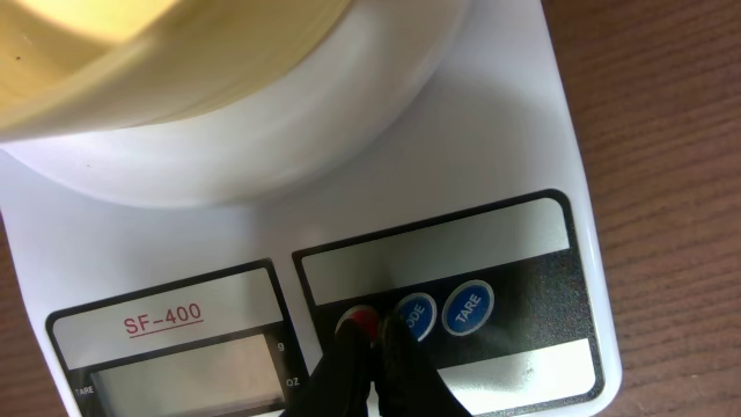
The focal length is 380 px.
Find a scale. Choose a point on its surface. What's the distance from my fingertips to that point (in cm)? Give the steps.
Where the fingertips would meet: at (369, 341), depth: about 9.5 cm
Scale: at (189, 301), depth: about 9.9 cm
Ahead = object depth - fingertip depth = 9.9 - 9.5 = 0.4 cm
Right of the fingertips: about -4.8 cm
Down from the fingertips: about -0.9 cm
Total distance = sqrt(ahead^2 + right^2 + down^2) = sqrt(0.4^2 + (-4.8)^2 + (-0.9)^2) = 4.9 cm
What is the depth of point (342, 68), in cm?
7.8
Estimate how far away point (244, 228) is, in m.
0.096
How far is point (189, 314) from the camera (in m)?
0.100
